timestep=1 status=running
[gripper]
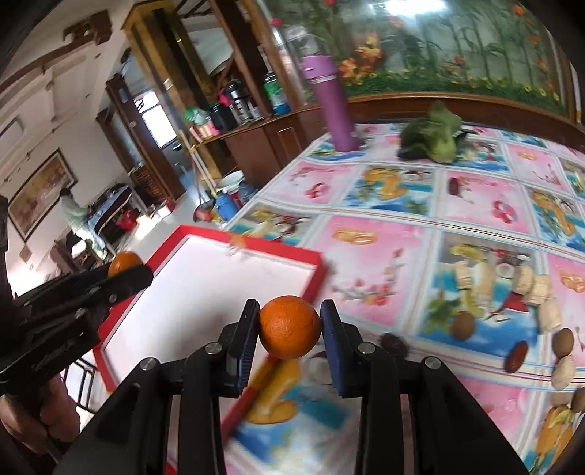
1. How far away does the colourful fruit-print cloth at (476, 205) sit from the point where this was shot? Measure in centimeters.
21.0 centimetres
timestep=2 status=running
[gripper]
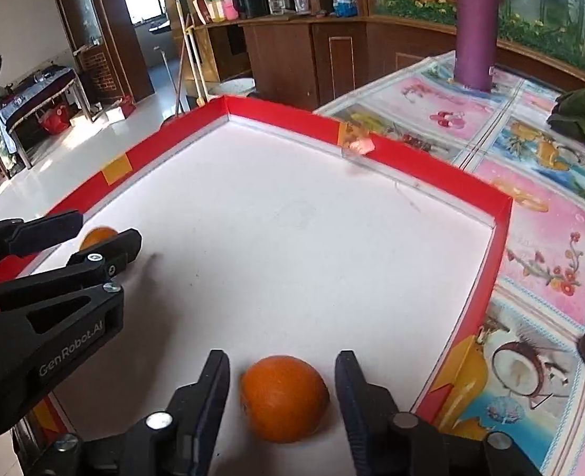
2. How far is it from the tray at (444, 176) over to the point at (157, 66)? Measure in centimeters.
439.7 centimetres
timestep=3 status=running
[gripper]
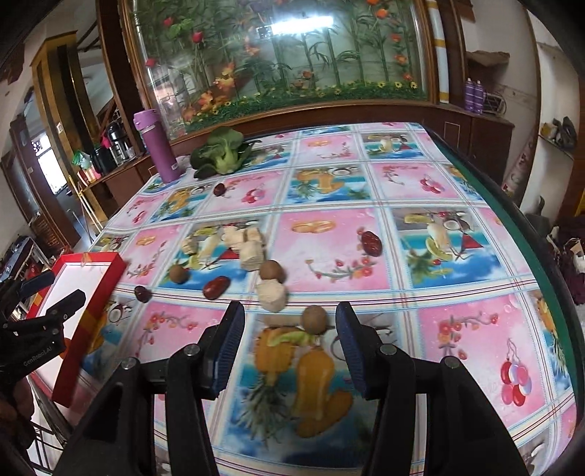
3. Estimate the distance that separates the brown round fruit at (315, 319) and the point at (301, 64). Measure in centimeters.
136.2 centimetres
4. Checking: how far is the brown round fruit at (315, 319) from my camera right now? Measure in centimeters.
16.8 centimetres
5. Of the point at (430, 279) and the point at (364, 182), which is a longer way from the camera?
the point at (364, 182)
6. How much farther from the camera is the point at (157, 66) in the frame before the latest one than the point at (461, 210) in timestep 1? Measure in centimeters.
331.9 centimetres
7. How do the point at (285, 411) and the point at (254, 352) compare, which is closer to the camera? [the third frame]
the point at (285, 411)
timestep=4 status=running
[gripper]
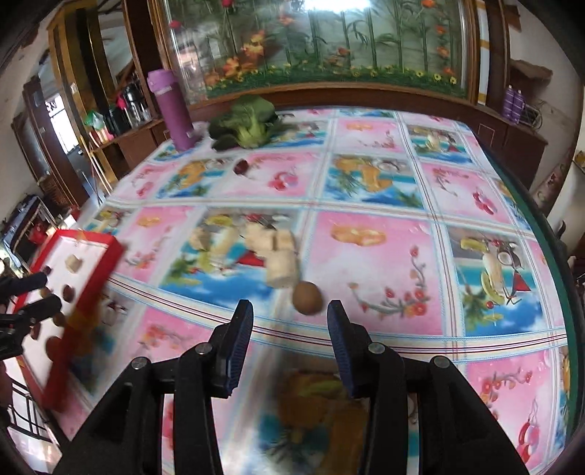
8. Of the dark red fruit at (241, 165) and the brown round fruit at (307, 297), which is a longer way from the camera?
the dark red fruit
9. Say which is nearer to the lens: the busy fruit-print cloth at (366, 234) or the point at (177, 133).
the busy fruit-print cloth at (366, 234)
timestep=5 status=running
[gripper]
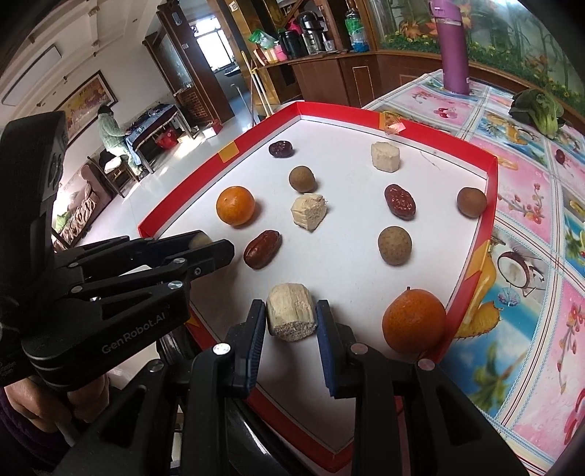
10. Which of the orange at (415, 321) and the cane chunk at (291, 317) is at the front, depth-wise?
the orange
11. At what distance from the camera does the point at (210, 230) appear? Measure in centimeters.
19.7 centimetres
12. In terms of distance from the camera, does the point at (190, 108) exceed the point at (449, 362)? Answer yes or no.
yes
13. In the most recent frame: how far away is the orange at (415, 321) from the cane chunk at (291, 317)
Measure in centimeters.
5.9 centimetres
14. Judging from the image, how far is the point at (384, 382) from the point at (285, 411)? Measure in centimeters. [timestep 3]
10.4 centimetres
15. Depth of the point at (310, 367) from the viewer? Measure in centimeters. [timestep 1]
16.4 centimetres
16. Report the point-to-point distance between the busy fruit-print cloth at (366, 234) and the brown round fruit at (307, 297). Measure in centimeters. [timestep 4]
9.6 centimetres
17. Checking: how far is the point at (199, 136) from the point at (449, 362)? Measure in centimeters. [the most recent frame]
379.7 centimetres
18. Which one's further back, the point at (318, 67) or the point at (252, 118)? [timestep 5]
the point at (252, 118)
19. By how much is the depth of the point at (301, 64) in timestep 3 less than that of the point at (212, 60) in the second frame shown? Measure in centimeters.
78.5 centimetres
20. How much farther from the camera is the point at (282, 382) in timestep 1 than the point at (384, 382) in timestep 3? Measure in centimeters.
9.9 centimetres
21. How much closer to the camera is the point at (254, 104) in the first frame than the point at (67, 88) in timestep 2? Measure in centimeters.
119.5 centimetres
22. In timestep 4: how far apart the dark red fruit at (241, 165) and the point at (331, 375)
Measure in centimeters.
29.9 centimetres
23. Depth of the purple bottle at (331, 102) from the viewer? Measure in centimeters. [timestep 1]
37.6 centimetres
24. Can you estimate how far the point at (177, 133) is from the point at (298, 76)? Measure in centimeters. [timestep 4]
91.2 centimetres
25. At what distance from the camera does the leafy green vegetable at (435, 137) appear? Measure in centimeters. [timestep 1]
26.5 centimetres
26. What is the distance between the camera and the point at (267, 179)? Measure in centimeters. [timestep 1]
162.3 centimetres
